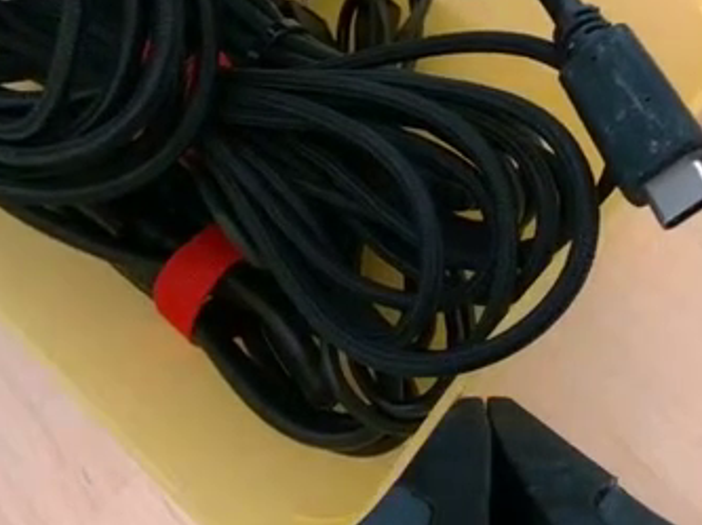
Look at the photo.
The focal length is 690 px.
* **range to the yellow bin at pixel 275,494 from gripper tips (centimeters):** 9
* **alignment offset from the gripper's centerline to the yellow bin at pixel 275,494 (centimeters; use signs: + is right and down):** -5, 5
